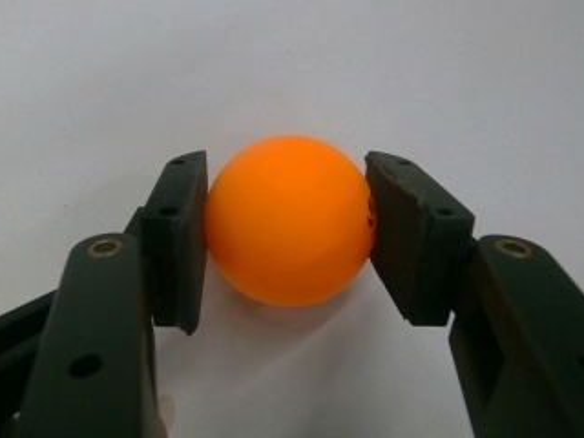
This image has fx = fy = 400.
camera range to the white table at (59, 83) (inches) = 4.8
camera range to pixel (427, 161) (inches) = 5.4
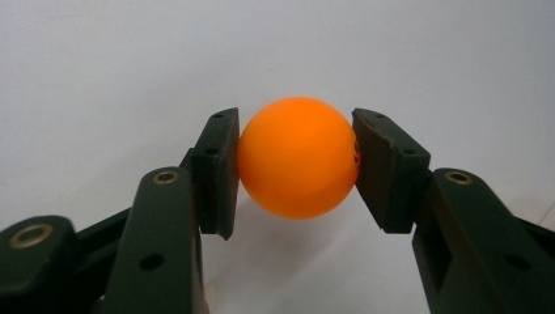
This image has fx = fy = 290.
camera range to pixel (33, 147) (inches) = 5.3
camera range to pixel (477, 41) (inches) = 8.5
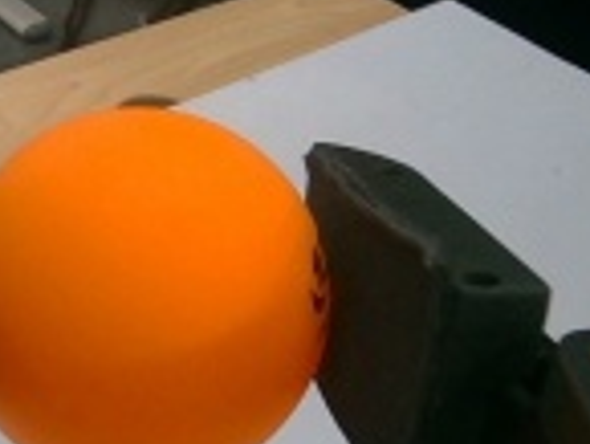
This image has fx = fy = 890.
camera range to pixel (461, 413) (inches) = 3.5
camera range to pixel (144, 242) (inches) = 3.6
